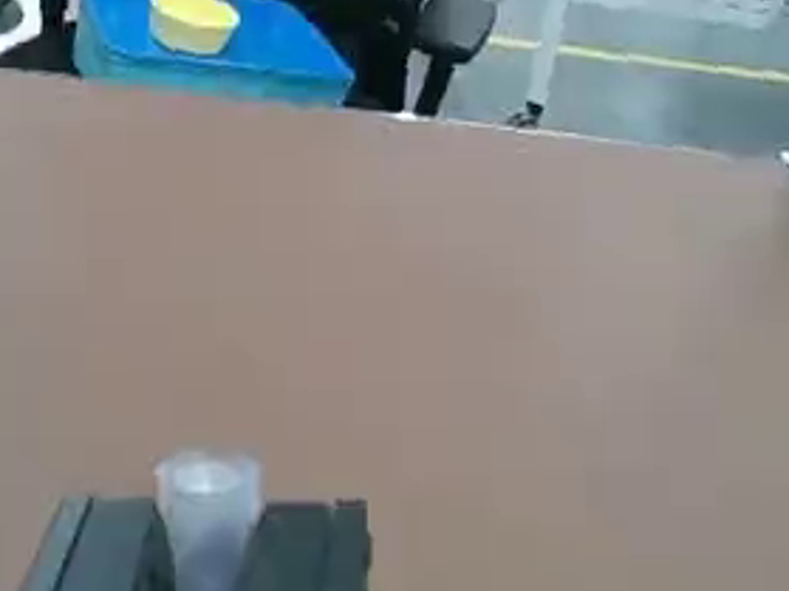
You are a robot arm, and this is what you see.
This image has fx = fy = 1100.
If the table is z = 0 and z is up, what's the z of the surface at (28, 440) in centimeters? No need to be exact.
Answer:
0
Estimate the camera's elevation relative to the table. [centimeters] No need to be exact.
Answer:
37
